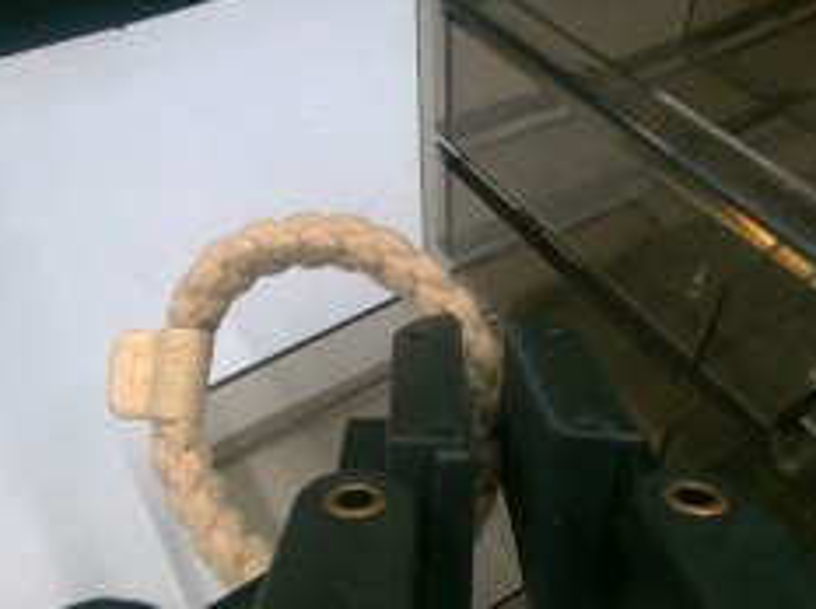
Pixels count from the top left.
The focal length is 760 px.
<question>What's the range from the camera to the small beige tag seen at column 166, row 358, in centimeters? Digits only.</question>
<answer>9.6</answer>
